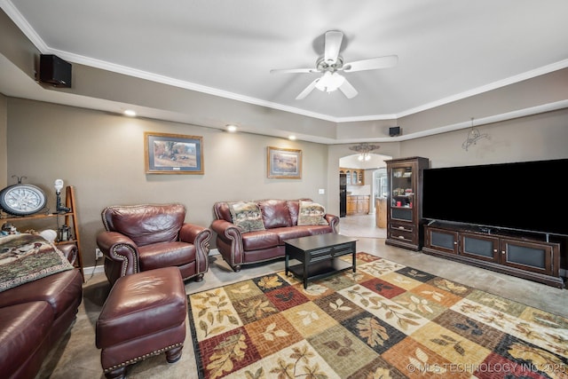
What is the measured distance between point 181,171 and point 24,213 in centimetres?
176

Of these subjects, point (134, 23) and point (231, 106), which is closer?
point (134, 23)

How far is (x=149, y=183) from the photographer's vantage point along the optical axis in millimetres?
3391

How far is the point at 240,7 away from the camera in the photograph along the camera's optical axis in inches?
71.4

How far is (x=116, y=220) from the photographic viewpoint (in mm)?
2852

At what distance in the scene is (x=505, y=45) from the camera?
230 centimetres

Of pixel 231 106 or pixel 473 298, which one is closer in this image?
pixel 473 298

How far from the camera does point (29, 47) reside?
2.15m

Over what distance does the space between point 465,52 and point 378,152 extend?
9.29 feet

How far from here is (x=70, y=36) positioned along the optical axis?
2182 mm

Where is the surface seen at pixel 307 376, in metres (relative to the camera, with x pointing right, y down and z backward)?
(0.15, 1.23, -1.43)

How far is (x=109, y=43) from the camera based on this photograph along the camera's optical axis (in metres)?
2.28

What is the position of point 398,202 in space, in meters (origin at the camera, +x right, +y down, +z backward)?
(2.36, 0.28, -4.52)

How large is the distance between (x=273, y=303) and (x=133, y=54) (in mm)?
3169

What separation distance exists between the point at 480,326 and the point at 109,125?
4.88 meters

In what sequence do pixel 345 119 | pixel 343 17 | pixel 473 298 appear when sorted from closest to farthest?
1. pixel 343 17
2. pixel 473 298
3. pixel 345 119

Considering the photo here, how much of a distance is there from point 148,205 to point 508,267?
5.16m

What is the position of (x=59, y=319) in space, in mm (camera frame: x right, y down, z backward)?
(-1669, 972, -1624)

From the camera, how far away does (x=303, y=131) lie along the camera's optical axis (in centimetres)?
435

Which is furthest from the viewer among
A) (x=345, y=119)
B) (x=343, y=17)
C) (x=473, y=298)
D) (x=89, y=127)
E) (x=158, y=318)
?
(x=345, y=119)

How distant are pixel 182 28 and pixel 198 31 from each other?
14 centimetres

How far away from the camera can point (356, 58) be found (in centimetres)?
254

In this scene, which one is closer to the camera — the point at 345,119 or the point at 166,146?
the point at 166,146
